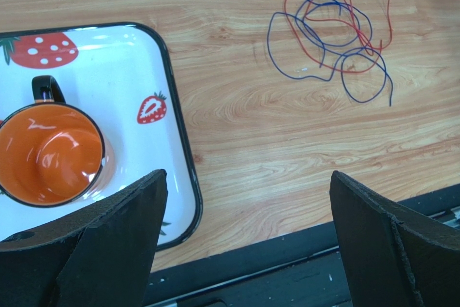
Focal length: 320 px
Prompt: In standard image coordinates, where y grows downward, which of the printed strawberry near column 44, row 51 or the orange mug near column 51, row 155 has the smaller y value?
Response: the printed strawberry

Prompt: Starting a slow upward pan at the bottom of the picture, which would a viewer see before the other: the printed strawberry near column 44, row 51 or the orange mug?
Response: the orange mug

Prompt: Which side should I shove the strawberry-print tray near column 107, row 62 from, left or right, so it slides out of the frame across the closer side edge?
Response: right

